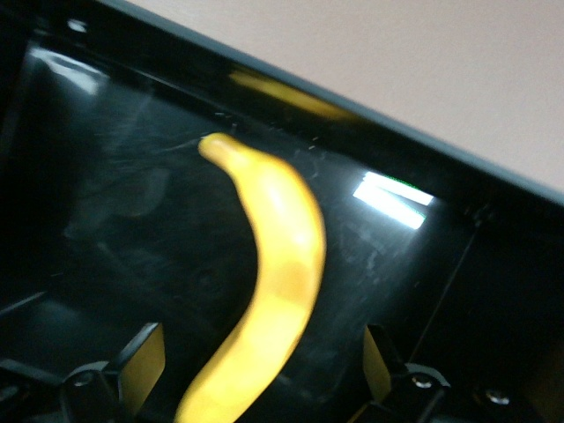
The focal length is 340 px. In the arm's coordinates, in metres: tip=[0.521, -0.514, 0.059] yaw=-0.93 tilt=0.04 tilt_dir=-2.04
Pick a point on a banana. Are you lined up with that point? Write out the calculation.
Banana: pixel (272, 281)
Where the gripper would land: (265, 325)
Gap right in the picture ≈ 0.004 m
Gap up in the picture ≈ 0.024 m
Picture right, in the arm's axes = (cos(yaw), sin(yaw)) = (cos(-0.93), sin(-0.93)) = (0.598, -0.802)
Picture up, in the arm's axes = (-sin(yaw), cos(yaw)) = (0.802, 0.598)
Move = gap right · picture right + gap up · picture up = 0.004 · (0.598, -0.802) + 0.024 · (0.802, 0.598) = (0.022, 0.011) m
New position = tip + move = (0.521, -0.514) + (0.022, 0.011) = (0.543, -0.503) m
Distance to move = √(0.022² + 0.011²) = 0.025 m
Lined up (within 0.02 m)? 0.025 ≥ 0.02, so no
